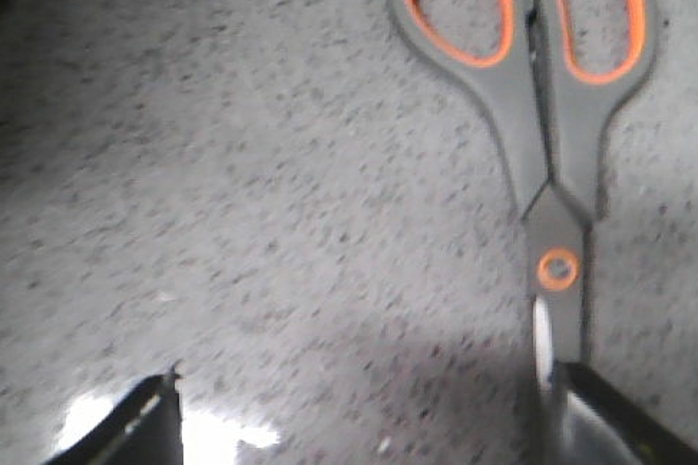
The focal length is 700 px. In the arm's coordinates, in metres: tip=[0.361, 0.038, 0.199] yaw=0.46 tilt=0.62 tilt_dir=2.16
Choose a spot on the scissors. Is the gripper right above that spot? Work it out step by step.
Scissors: pixel (548, 132)
Going straight down, the gripper lands at: (394, 414)
Error right in the image: about 0.049 m
Error up in the image: about 0.079 m
Image right, in the arm's axes = (cos(yaw), sin(yaw)) = (cos(0.46), sin(0.46)) = (0.896, 0.444)
Image up, in the arm's axes = (-sin(yaw), cos(yaw)) = (-0.444, 0.896)
Move = error right * image right + error up * image up = 0.049 * (0.896, 0.444) + 0.079 * (-0.444, 0.896) = (0.009, 0.093) m
New position = tip + move = (0.361, 0.038) + (0.009, 0.093) = (0.370, 0.131) m
Length of the move = sqrt(0.009^2 + 0.093^2) = 0.093 m
Lined up (within 0.02 m)? 0.093 >= 0.02, so no
